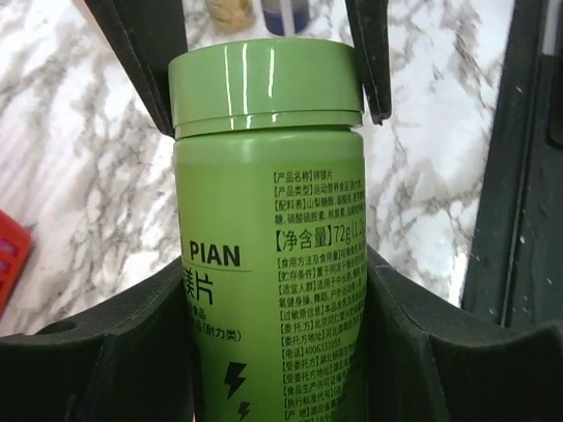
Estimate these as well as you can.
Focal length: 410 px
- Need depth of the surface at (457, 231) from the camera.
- Around 0.332 metres
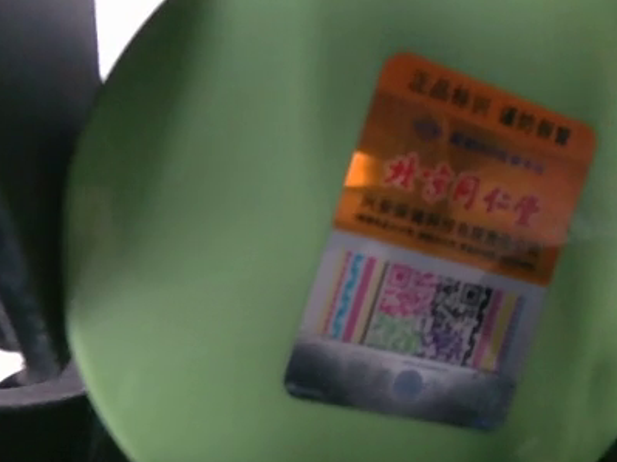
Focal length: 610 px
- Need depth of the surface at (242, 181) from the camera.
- Around 0.054 metres
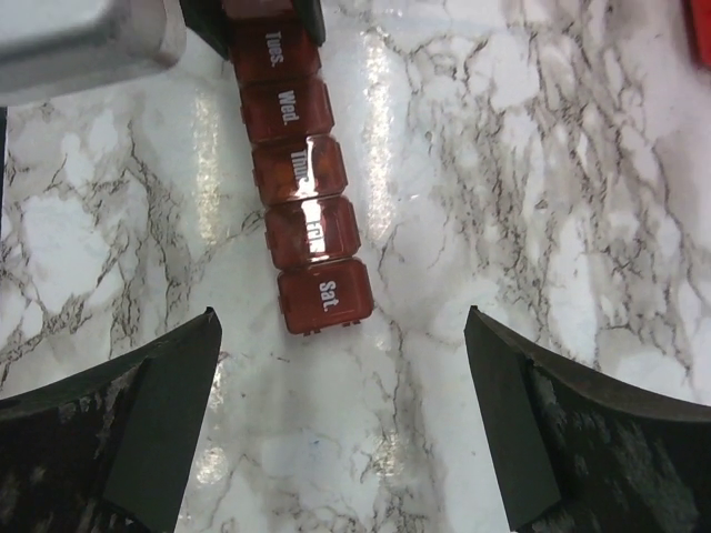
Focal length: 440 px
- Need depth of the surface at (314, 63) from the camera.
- Around 0.199 metres
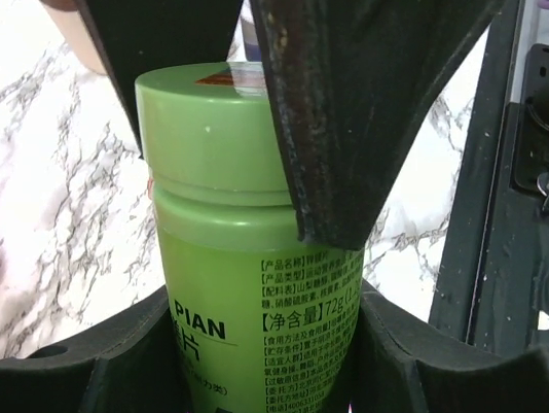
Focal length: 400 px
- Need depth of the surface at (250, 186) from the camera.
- Around 0.067 metres
